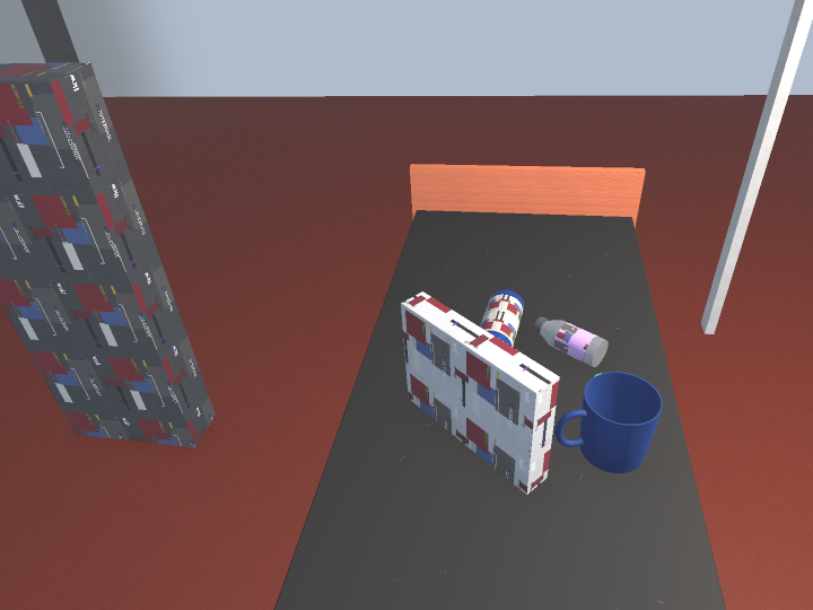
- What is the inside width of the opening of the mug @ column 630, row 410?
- 95 millimetres
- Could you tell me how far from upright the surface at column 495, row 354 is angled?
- 90 deg
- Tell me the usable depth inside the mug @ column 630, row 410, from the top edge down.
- 98 millimetres
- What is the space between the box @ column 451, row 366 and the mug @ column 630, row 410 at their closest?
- 31 millimetres
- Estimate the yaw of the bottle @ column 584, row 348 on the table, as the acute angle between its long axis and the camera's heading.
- 43 deg
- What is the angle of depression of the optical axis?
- 36 deg
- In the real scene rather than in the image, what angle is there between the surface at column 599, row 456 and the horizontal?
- 85 deg
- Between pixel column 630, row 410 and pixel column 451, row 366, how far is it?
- 271 millimetres
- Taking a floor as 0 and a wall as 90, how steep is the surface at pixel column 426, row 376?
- 90 deg
